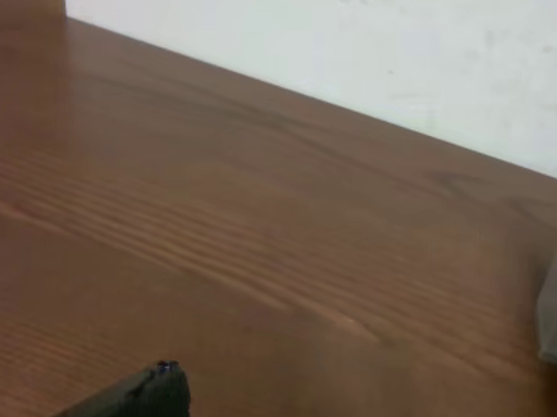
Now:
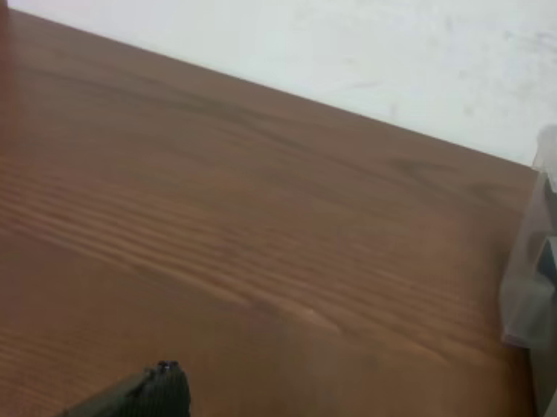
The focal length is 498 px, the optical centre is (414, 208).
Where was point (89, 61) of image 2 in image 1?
[140, 68]
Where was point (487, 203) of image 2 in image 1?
[523, 217]
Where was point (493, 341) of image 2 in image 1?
[530, 357]
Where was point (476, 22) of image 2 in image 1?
[517, 36]
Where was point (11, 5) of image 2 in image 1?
[69, 13]
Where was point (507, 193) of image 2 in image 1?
[543, 207]
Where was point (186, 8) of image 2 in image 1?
[233, 18]
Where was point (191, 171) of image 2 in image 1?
[235, 177]
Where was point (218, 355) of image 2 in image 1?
[261, 359]
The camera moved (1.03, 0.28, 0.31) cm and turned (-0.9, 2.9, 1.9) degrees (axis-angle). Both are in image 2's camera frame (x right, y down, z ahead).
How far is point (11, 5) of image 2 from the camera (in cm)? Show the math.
In image 1: (69, 13)
Lens distortion: too large to triangulate
Depth ≈ 59.8 cm
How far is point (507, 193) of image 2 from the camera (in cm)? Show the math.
In image 1: (543, 207)
Lens distortion: small
Corrected for the turn = (543, 207) rotated by (0.9, -2.9, -1.9) degrees = (516, 195)
Parallax in x = 516 - 507 = 9 px, too small to triangulate
Depth ≈ 54.6 cm
